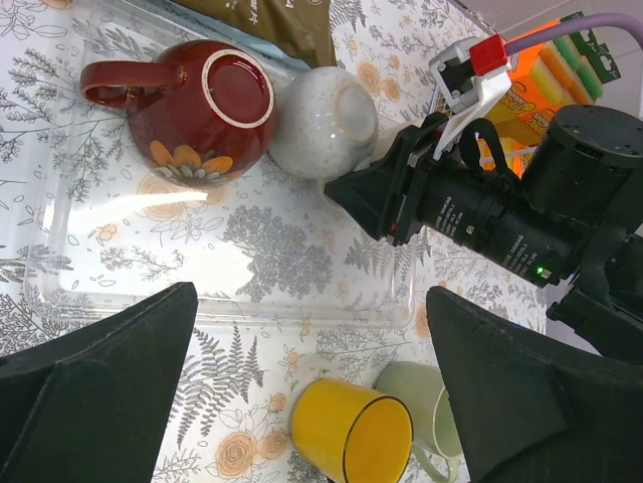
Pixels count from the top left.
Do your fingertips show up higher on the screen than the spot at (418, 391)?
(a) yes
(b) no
(a) yes
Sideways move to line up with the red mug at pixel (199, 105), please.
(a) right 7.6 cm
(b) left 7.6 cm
(b) left 7.6 cm
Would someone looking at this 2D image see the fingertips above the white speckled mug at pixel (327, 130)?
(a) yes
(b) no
(b) no
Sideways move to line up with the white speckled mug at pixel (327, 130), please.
right 1.1 cm
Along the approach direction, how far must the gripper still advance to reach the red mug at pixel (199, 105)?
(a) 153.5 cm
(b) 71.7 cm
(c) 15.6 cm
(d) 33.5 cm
(c) 15.6 cm
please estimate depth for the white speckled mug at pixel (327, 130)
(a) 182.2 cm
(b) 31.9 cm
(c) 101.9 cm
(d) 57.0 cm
(b) 31.9 cm
